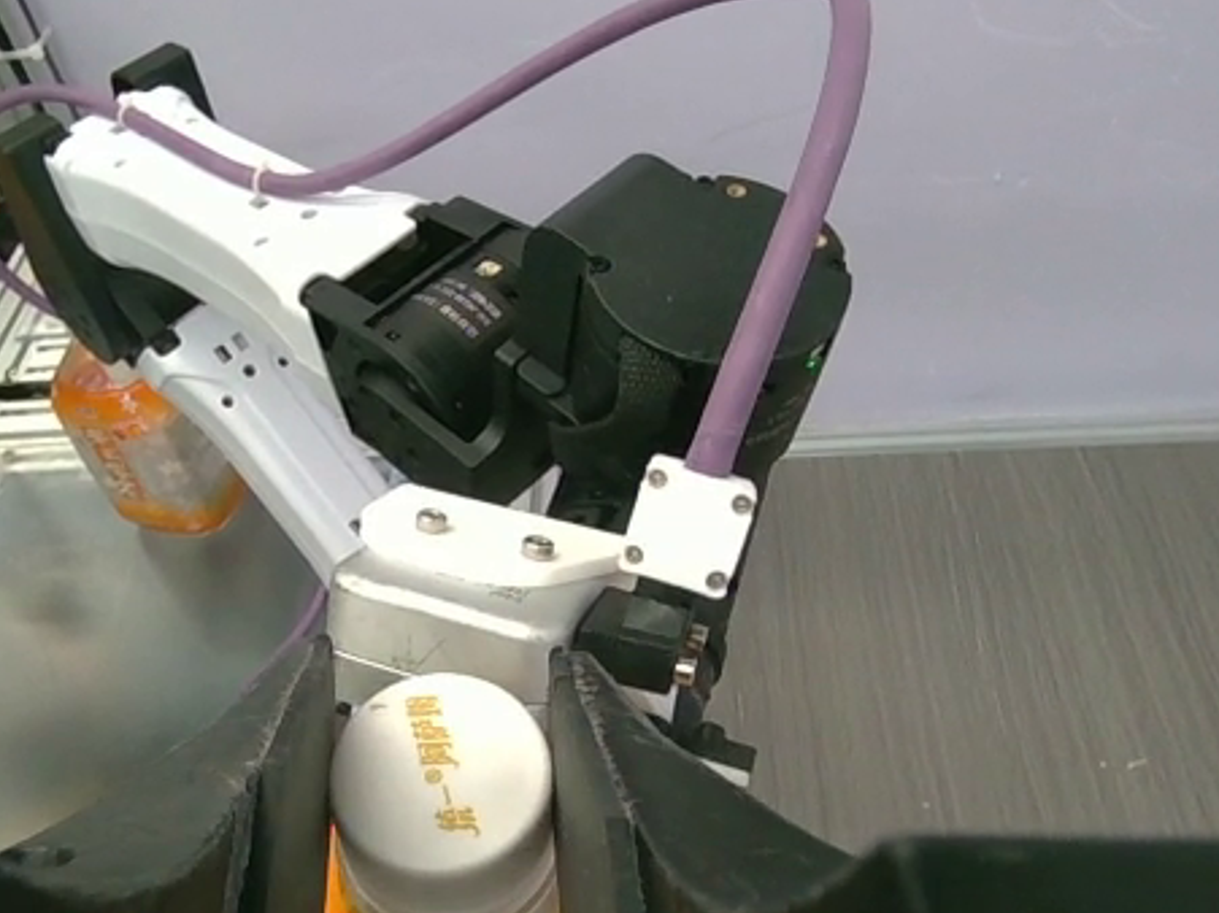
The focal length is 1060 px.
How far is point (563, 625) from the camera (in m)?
0.170
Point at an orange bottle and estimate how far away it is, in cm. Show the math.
Location: (160, 474)
Endpoints: (59, 370), (218, 528)
Span in the image = sqrt((218 - 59)^2 + (528 - 370)^2) = 224 px
Physical span ≈ 15.9 cm
Depth = focal length * physical span / span in the image = 1060 * 15.9 / 224 = 75.2 cm
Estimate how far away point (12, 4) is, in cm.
60.7
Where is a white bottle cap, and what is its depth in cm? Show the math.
Location: (444, 779)
Endpoints: (336, 824), (550, 818)
Span in the image = sqrt((550 - 336)^2 + (824 - 818)^2) = 214 px
Physical span ≈ 2.6 cm
Depth = focal length * physical span / span in the image = 1060 * 2.6 / 214 = 12.9 cm
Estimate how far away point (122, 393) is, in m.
0.696
